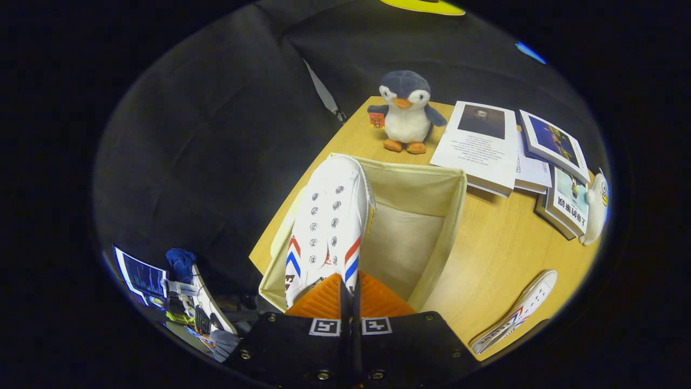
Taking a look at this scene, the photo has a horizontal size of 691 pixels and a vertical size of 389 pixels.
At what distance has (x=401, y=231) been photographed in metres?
0.337

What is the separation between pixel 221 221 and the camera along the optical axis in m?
0.707

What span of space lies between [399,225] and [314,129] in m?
0.813

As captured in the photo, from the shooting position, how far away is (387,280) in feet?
0.989

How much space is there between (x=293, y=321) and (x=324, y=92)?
3.564 ft

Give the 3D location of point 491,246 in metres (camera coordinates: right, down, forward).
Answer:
(0.272, 0.100, 0.251)

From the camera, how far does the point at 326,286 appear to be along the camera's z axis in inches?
4.35

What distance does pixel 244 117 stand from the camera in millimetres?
587

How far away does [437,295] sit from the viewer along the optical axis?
25.4 cm

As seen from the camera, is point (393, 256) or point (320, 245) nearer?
point (320, 245)

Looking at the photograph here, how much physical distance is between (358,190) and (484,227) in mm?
299

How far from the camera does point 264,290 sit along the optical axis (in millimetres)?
202

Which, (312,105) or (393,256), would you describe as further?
(312,105)

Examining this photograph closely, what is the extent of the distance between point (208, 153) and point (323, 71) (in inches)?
28.18

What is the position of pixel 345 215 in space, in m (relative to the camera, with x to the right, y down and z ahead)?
(-0.004, 0.013, 0.137)

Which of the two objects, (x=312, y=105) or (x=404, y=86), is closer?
(x=404, y=86)

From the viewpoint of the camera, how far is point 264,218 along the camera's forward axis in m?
0.902
